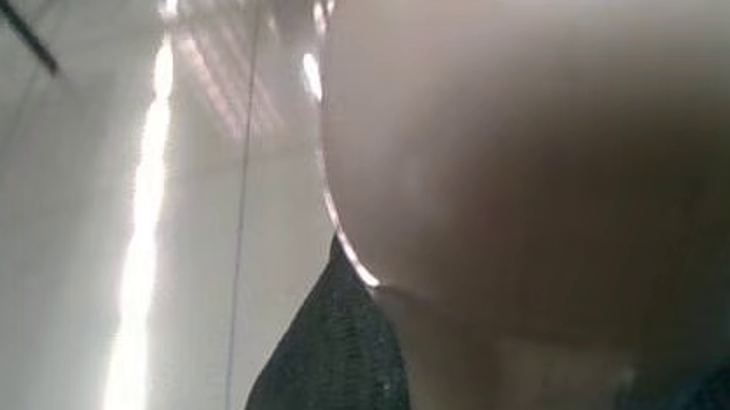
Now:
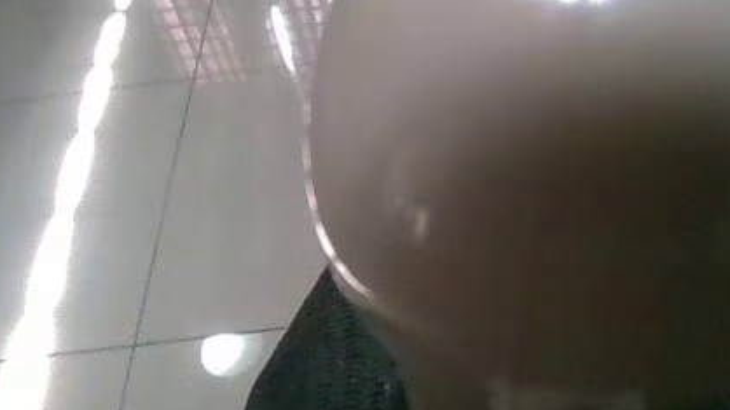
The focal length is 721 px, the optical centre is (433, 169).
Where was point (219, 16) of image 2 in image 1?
[260, 86]
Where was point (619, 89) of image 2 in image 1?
moved
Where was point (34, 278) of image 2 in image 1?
[111, 396]
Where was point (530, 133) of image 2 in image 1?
moved
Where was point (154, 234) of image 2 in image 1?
[227, 336]
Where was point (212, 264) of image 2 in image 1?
hidden
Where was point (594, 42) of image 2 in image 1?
moved
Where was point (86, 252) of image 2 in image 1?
[160, 362]
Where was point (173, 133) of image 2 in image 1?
[232, 223]
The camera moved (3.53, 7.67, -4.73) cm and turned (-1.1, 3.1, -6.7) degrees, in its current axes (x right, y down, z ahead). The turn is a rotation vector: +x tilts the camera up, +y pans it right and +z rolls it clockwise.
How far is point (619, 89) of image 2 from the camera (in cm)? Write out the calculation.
In image 1: it moved, so can't triangulate
Depth ≈ 5.3 cm
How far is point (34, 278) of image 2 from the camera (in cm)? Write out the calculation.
In image 1: (111, 396)
Lens distortion: small
Corrected for the turn = (111, 396) rotated by (1.1, -3.1, 6.7) degrees = (41, 345)
Disparity in y = 345 - 278 = 67 px
Pixels from centre = 345 - 169 = 176 px
Depth = (focal length · move down - pixels from centre · move ahead) / disparity = (721 · 7.67 - 176 · (-4.73)) / 67 = (5530.07 - (-832.48)) / 67 = 6362.55 / 67 = 95.0 cm
